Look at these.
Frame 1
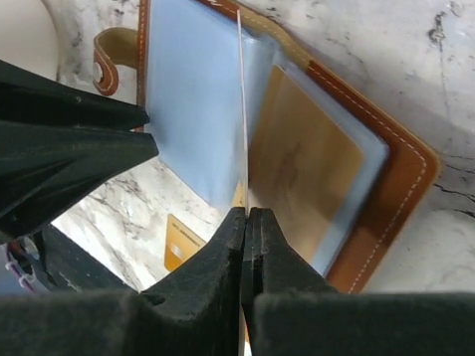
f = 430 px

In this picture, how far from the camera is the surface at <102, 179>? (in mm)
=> 221 millimeters
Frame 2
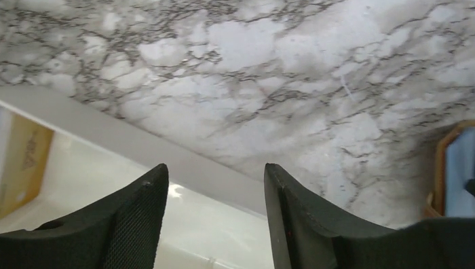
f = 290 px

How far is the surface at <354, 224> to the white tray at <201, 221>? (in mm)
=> 221 millimeters
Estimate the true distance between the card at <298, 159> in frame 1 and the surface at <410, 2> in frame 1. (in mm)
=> 67 millimeters
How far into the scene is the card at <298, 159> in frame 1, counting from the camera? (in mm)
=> 164 millimeters
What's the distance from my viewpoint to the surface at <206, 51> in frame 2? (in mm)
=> 248 millimeters
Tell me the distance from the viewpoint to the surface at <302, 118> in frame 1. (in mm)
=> 156 millimeters
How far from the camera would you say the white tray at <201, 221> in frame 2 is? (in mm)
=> 278 millimeters
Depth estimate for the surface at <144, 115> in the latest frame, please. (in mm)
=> 255 millimeters
